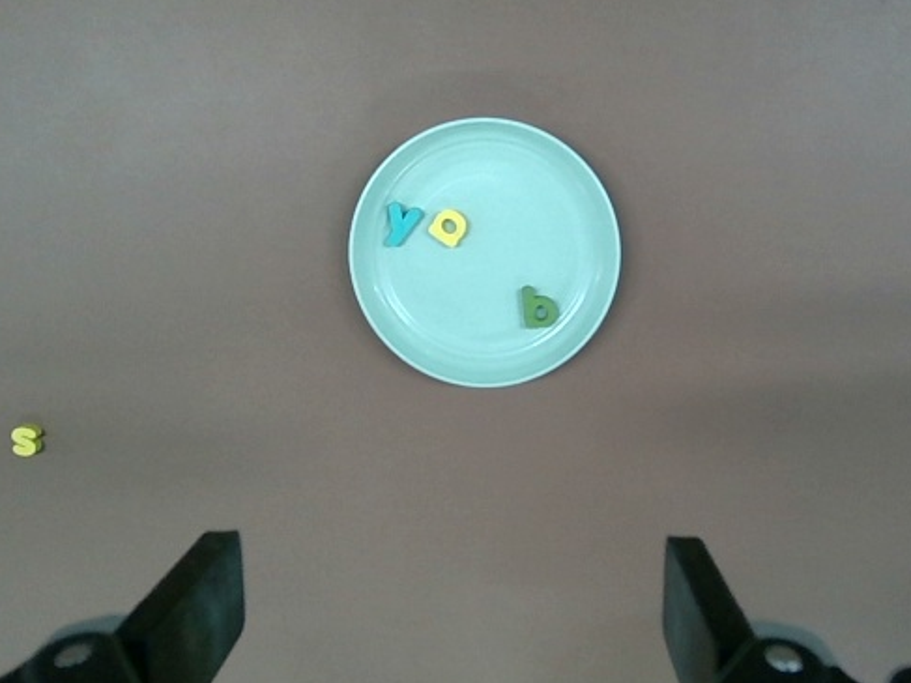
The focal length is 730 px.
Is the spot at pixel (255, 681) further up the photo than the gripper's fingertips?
no
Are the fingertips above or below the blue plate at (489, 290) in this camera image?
below
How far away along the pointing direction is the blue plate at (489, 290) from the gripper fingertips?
0.395 m
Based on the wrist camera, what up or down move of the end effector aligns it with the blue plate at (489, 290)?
up: 0.013 m
